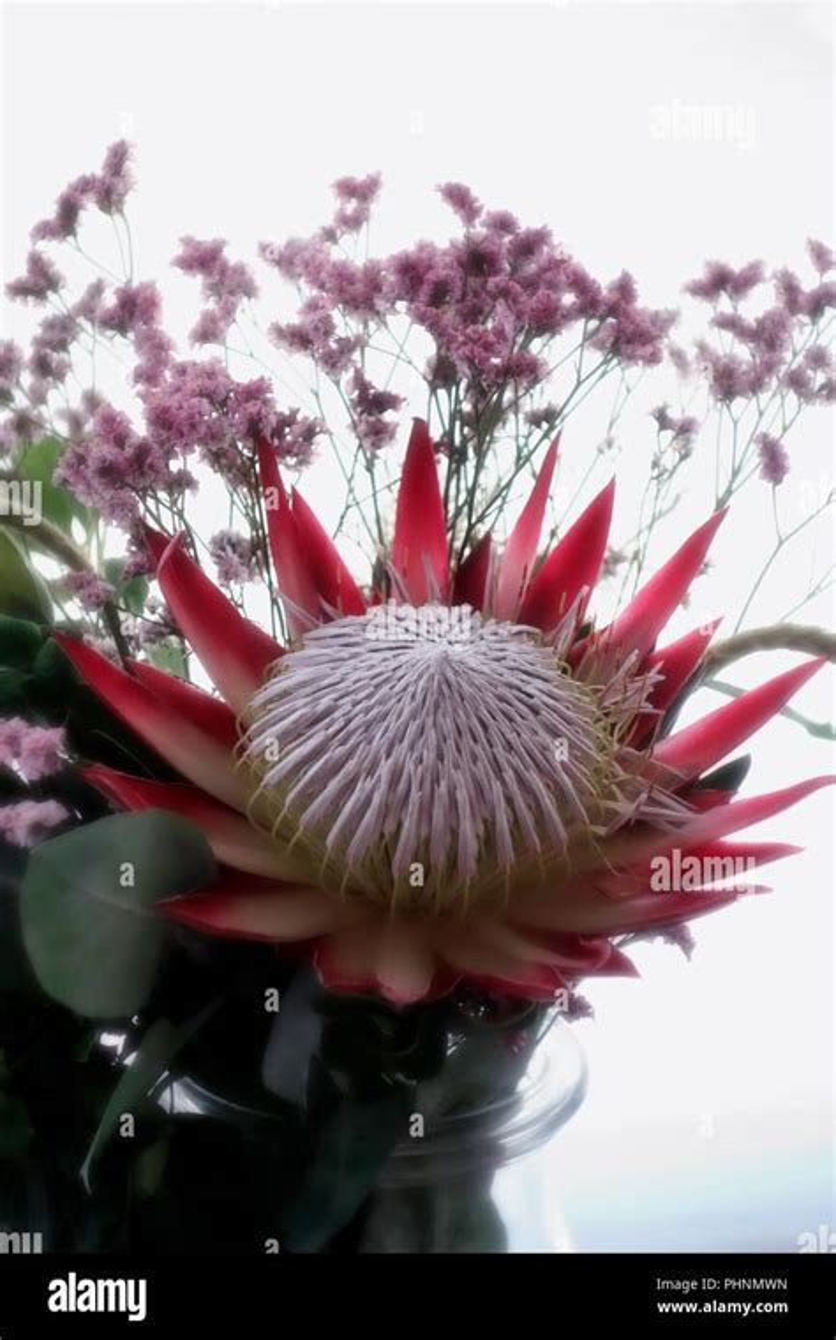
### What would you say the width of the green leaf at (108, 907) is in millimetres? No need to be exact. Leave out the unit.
48

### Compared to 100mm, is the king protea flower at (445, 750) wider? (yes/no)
yes

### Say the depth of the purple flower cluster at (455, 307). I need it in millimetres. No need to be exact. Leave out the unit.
599

